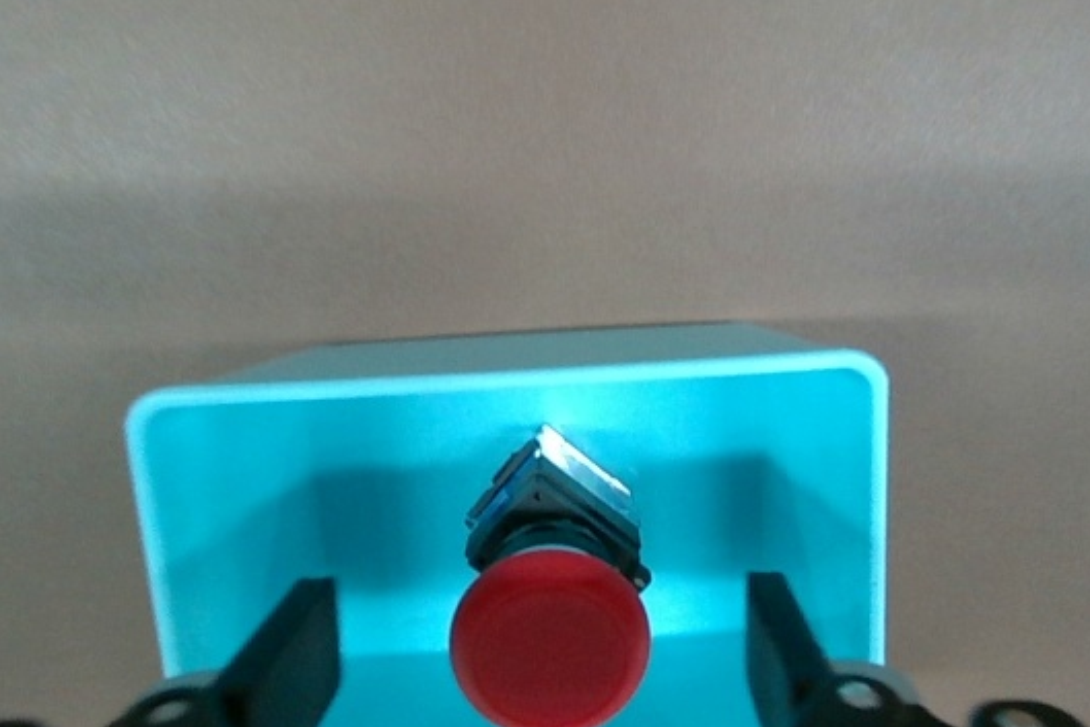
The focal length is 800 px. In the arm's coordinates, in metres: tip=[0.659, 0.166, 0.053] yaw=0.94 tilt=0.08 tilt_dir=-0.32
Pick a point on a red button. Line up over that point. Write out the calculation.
Red button: at (549, 643)
Where the gripper would land: (545, 603)
Offset right in the image ≈ 0.002 m
Offset up in the image ≈ 0.003 m
Image right, in the arm's axes = (cos(yaw), sin(yaw)) = (cos(0.94), sin(0.94)) = (0.590, 0.808)
Image up, in the arm's axes = (-sin(yaw), cos(yaw)) = (-0.808, 0.590)
Move = offset right × image right + offset up × image up = 0.002 × (0.590, 0.808) + 0.003 × (-0.808, 0.590) = (-0.001, 0.003) m
New position = tip + move = (0.659, 0.166) + (-0.001, 0.003) = (0.658, 0.169) m
Length of the move = √((-0.001)² + 0.003²) = 0.003 m
Lined up before moving (within 0.02 m)? 0.003 < 0.02, so yes
